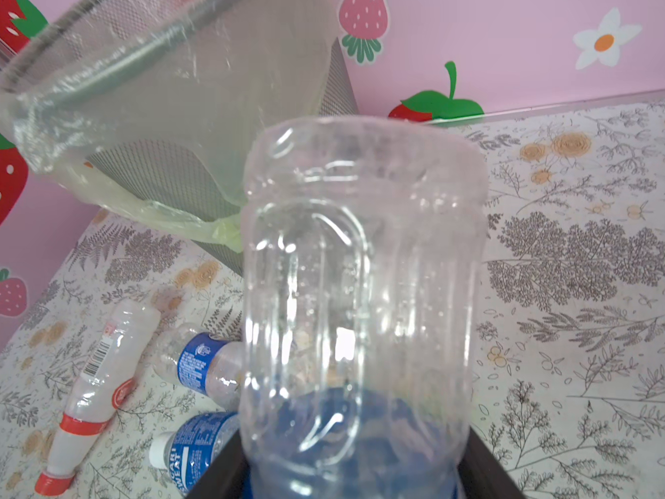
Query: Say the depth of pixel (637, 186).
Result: It's 32.3 centimetres away.
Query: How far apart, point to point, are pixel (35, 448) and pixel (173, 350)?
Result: Looks like 26.7 centimetres.
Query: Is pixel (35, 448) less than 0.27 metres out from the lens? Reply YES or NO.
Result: NO.
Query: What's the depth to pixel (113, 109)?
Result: It's roughly 18.6 centimetres from the lens.
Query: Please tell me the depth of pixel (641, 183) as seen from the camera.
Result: About 32.3 centimetres.
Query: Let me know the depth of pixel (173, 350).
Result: About 36.9 centimetres from the camera.
